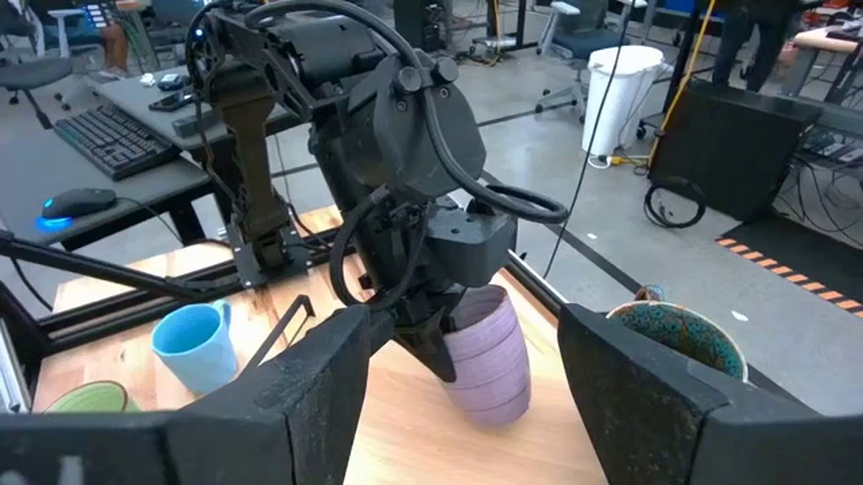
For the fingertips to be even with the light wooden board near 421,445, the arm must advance 20.6 centimeters.
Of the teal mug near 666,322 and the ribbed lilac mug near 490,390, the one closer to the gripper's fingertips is the ribbed lilac mug.
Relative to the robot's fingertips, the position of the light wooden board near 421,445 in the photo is lower.
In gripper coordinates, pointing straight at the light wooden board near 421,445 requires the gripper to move down.
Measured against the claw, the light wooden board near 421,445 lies left.
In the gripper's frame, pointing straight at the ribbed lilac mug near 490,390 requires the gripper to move down.
